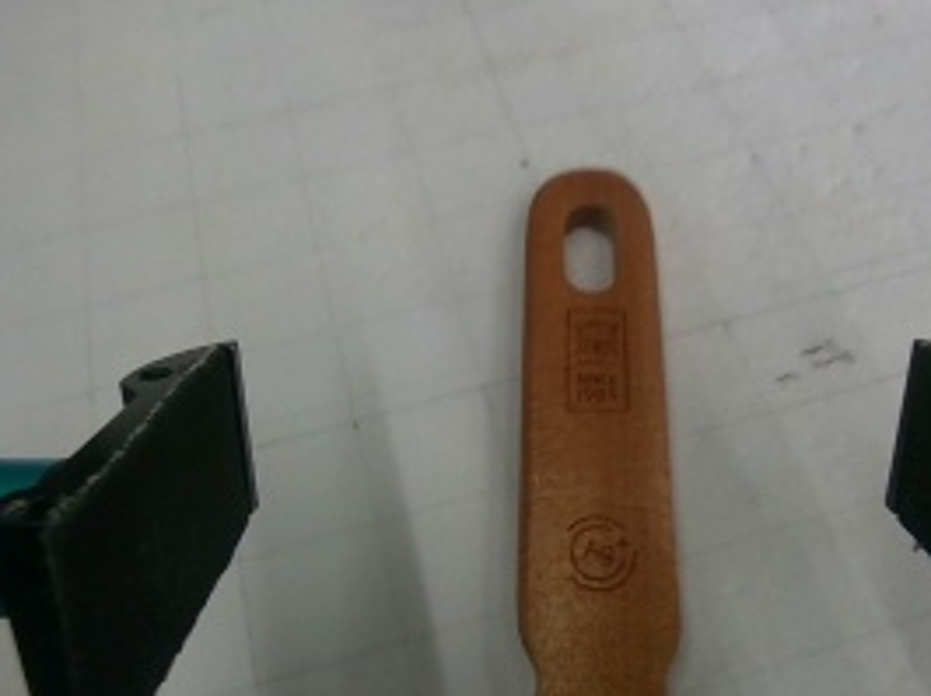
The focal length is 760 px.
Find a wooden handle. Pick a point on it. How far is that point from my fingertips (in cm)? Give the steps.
Where the fingertips would meet: pixel (549, 392), depth ≈ 11.2 cm
Wooden handle: pixel (600, 585), depth ≈ 11.6 cm
Ahead = object depth − fingertip depth = 11.6 − 11.2 = 0.4 cm
Right of the fingertips ≈ 0.8 cm
Down from the fingertips ≈ 3.0 cm
Straight-line distance = √(ahead² + right² + down²) = √(0.4² + 0.8² + 3.0²) = 3.1 cm
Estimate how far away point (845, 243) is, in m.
0.153
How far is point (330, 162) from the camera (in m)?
0.166
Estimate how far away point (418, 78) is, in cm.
17.7
